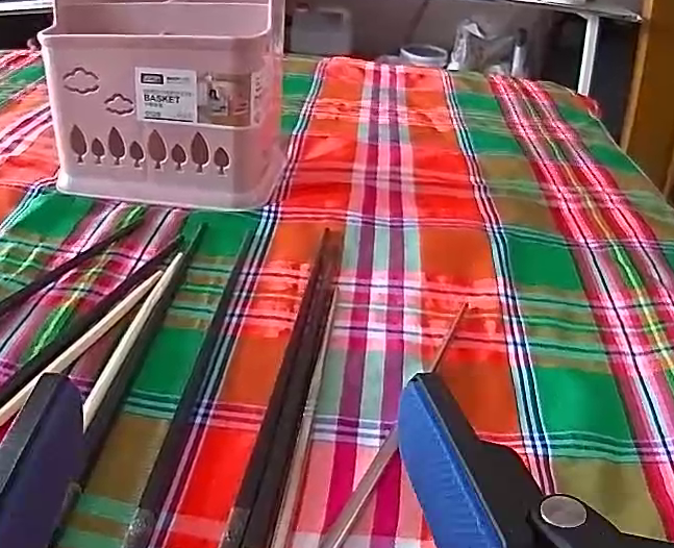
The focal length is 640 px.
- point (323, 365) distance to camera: 27.9 cm
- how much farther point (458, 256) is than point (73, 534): 16.3 cm
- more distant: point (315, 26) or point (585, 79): Point (315, 26)
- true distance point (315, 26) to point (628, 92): 80.3 cm
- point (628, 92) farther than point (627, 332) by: 104.0 cm
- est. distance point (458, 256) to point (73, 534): 24.6 cm
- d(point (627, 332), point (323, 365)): 16.0 cm
